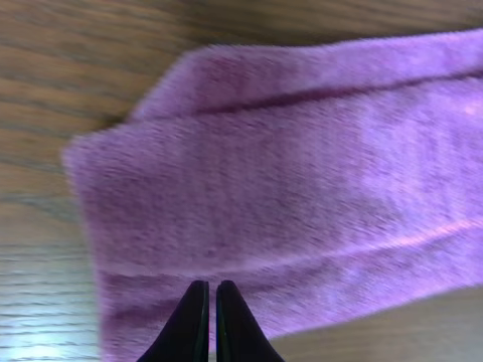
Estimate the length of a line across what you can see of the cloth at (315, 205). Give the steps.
Actual size ≈ 12.7 cm
Opposite edges: (289, 48), (335, 321)
Size in pixels = √((335 − 289)² + (321 − 48)²) = 277 px
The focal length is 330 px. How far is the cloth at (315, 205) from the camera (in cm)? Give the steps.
Depth = focal length × actual size ÷ size in pixels = 330 × 12.7 ÷ 277 = 15.1 cm
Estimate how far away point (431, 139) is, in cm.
15.7
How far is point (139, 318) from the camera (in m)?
0.132
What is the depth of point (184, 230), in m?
0.135
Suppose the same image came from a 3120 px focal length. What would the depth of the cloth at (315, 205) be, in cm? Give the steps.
Depth = focal length × actual size ÷ size in pixels = 3120 × 12.7 ÷ 277 = 143.0 cm
